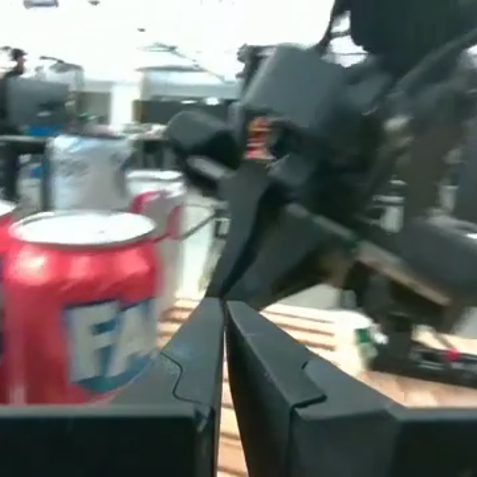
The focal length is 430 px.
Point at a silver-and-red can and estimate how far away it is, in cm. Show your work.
Location: (80, 266)
Endpoints: (4, 308), (153, 305)
Span in pixels = √((153 − 4)² + (308 − 305)²) = 149 px
True span ≈ 5.7 cm
Depth = focal length × true span ÷ span in pixels = 430 × 5.7 ÷ 149 = 16.4 cm
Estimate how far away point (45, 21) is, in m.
4.74
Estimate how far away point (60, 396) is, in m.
0.16
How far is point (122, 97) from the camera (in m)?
4.91
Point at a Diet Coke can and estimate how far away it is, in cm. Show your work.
Location: (157, 186)
Endpoints: (154, 169), (173, 305)
Span in pixels = √((173 − 154)² + (305 − 169)²) = 137 px
True span ≈ 12.4 cm
Depth = focal length × true span ÷ span in pixels = 430 × 12.4 ÷ 137 = 38.9 cm
